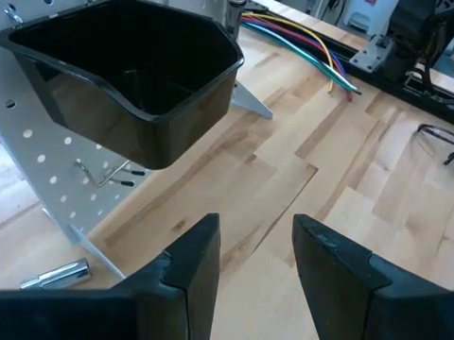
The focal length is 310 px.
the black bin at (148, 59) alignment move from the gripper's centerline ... Left by 2.9 in and up by 2.2 in
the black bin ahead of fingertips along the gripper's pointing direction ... 6.1 in
